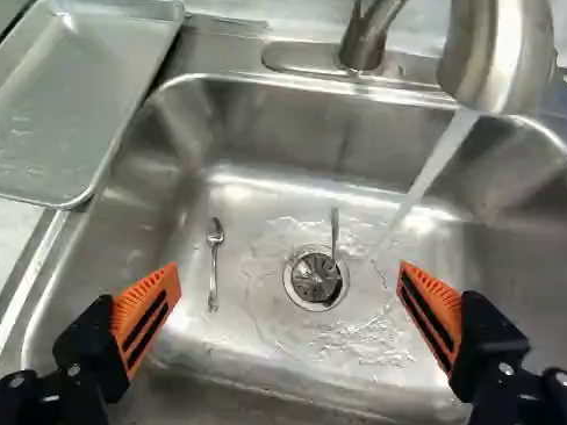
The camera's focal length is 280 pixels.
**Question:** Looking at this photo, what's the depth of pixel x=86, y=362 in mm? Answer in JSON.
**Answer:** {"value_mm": 106}

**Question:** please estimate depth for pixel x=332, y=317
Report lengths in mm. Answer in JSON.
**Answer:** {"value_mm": 444}

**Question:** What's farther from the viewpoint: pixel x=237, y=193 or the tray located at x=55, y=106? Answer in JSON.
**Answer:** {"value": "pixel x=237, y=193"}

